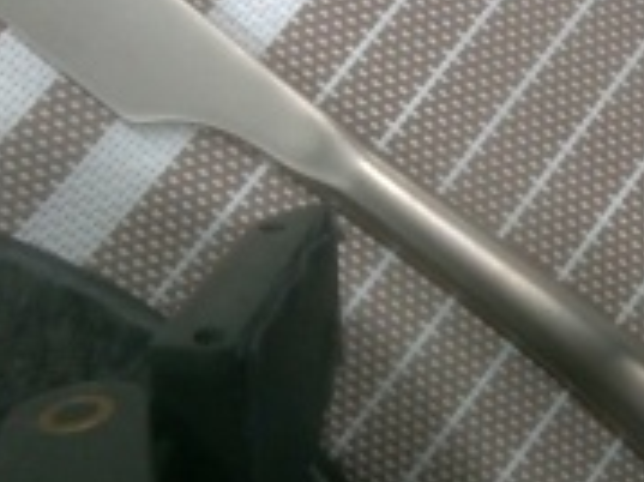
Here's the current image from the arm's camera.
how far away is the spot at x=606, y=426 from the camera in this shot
The distance from the camera to the spot at x=606, y=426 is 13 centimeters.
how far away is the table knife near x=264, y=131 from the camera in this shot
The distance from the camera to the table knife near x=264, y=131 is 13 centimeters.
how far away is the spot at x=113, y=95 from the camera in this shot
The distance from the camera to the spot at x=113, y=95 is 13 centimeters.
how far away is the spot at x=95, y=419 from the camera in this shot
The distance from the camera to the spot at x=95, y=419 is 7 centimeters.
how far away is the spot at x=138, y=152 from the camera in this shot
The distance from the camera to the spot at x=138, y=152 is 14 centimeters.
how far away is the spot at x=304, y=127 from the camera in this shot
The distance from the camera to the spot at x=304, y=127 is 13 centimeters.
